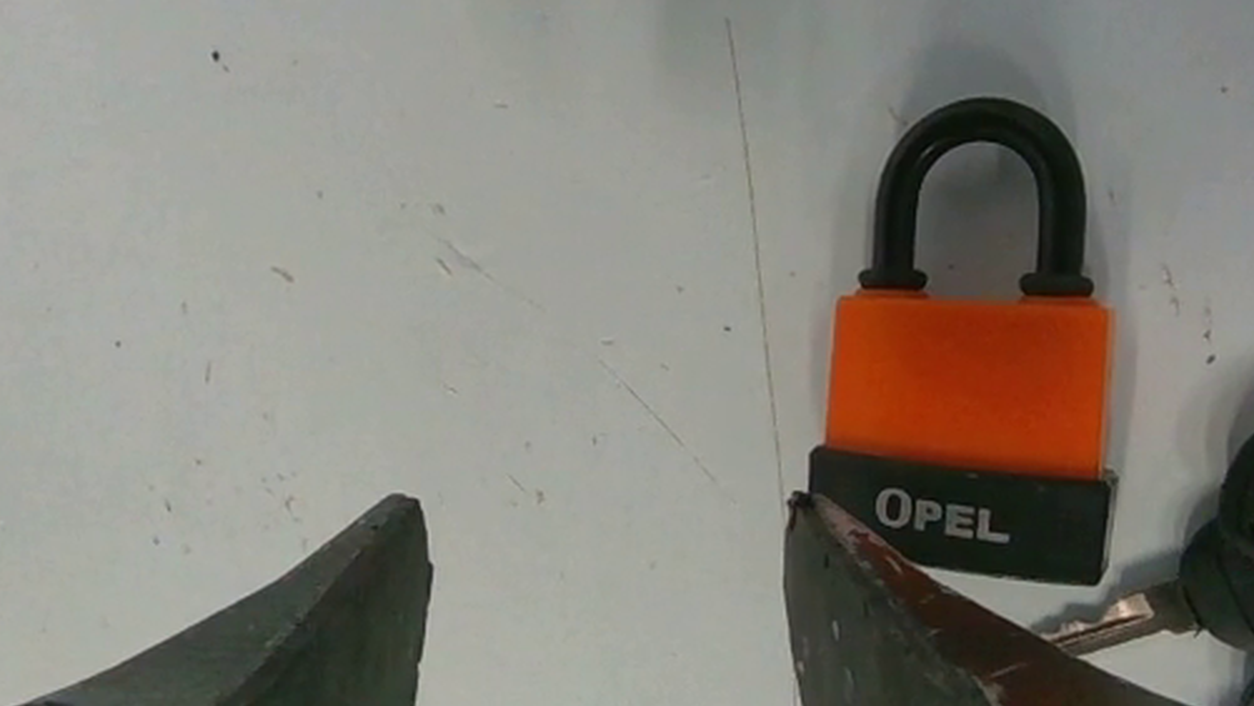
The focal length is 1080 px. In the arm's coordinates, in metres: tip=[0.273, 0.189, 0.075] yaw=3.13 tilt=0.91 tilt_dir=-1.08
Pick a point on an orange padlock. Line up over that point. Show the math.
Orange padlock: pixel (969, 386)
Spot straight below the gripper: (774, 454)
Error right in the picture: about 0.039 m
Error up in the picture: about 0.016 m
Picture right, in the arm's axes = (cos(yaw), sin(yaw)) = (cos(3.13), sin(3.13)) = (-1.000, 0.012)
Picture up, in the arm's axes = (-sin(yaw), cos(yaw)) = (-0.012, -1.000)
Move = error right * picture right + error up * picture up = 0.039 * (-1.000, 0.012) + 0.016 * (-0.012, -1.000) = (-0.039, -0.016) m
New position = tip + move = (0.273, 0.189) + (-0.039, -0.016) = (0.234, 0.173) m
Distance to move = sqrt((-0.039)^2 + (-0.016)^2) = 0.042 m
Lined up already (within 0.02 m)? 0.042 >= 0.02, so no
